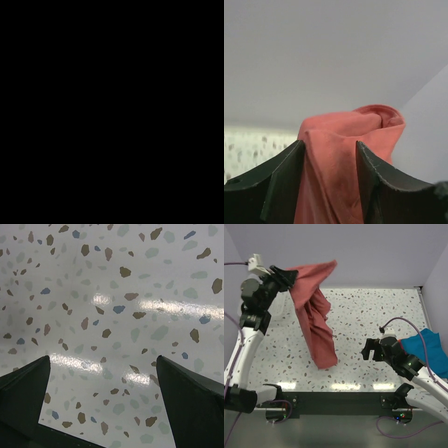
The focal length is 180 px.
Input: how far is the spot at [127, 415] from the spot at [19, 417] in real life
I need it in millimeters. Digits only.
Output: 214
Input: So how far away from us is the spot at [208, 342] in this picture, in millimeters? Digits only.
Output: 251
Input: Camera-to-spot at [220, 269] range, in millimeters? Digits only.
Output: 248
